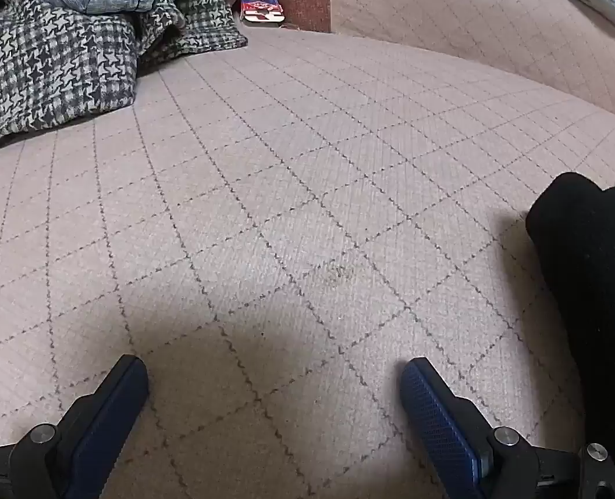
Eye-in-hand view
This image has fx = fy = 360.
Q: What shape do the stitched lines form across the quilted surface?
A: Diamond shapes
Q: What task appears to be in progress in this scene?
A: Possibly handling or tidying clothing
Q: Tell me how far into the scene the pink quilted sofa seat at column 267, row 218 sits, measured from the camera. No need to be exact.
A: About 0.15 metres.
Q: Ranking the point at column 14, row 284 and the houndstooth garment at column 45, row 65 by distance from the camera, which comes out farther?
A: The houndstooth garment at column 45, row 65.
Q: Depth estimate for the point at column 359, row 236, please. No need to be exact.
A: About 0.15 metres.
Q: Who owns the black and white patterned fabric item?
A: The photo does not show who owns the patterned fabric item, so I cannot tell.
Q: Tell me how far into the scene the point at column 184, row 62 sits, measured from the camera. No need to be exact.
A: About 0.32 metres.
